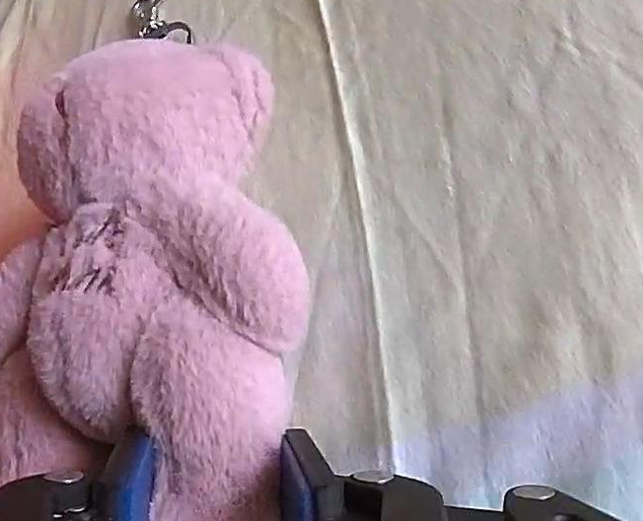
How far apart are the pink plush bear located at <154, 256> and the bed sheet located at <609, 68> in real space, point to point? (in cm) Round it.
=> 11 centimetres.
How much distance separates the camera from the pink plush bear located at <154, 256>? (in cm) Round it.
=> 15 centimetres.
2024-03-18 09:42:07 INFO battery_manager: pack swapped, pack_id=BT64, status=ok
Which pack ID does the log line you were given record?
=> Pack ID BT64
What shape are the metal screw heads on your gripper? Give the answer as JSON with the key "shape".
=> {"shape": "round"}
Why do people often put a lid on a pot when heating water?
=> A lid keeps heat in, so the water boils faster.
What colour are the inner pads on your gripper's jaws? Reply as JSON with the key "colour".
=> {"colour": "blue"}
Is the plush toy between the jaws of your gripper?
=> Yes, part of the plush toy is between the jaws.
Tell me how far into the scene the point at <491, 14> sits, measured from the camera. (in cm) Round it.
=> 18 centimetres.
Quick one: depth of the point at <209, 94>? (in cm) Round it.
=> 17 centimetres.
